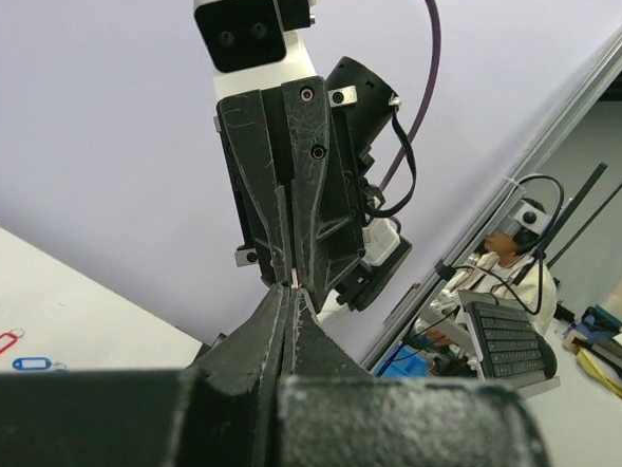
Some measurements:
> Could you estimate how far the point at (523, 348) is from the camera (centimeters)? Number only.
78.4
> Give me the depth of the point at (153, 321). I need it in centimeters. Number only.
81.6
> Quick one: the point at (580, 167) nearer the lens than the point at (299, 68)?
no
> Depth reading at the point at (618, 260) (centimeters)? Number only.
284.0
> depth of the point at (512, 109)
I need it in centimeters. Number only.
72.8
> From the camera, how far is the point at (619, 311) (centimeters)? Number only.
250.9
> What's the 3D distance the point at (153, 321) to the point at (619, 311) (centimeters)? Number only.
278.1
